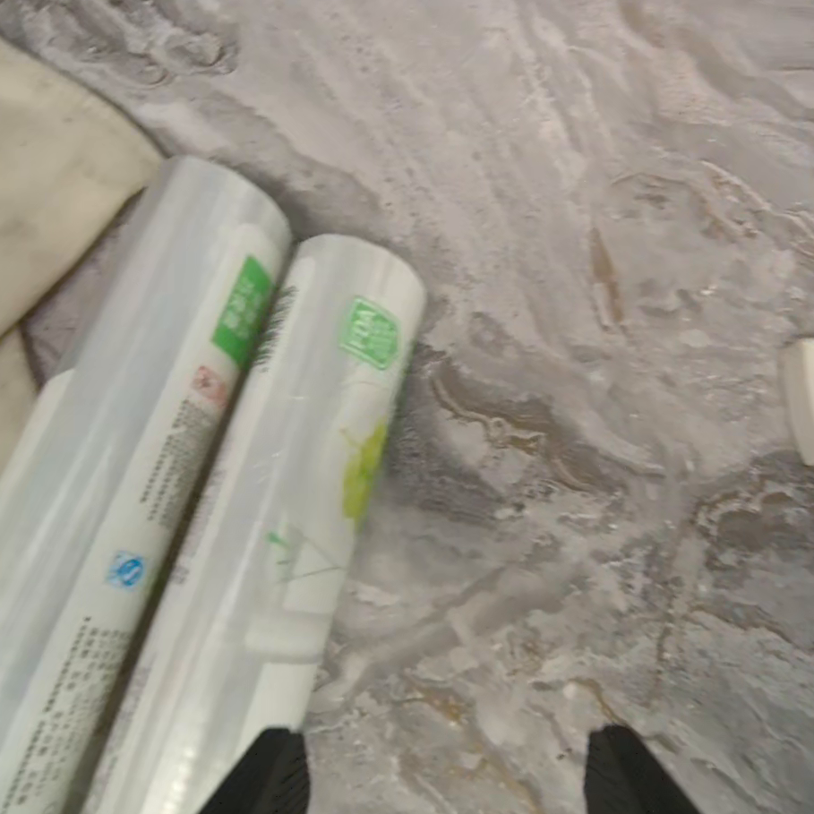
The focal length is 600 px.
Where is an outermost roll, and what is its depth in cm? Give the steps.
Pixel: (230, 656)
Endpoints: (158, 605), (318, 667)
Size in the image = √((318 - 158)² + (667 - 605)²) = 172 px
Physical size ≈ 4.8 cm
Depth = focal length × physical size / size in the image = 600 × 4.8 / 172 = 16.7 cm
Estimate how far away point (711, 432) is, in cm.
26.2
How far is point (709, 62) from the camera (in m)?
0.327
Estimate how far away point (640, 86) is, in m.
0.310
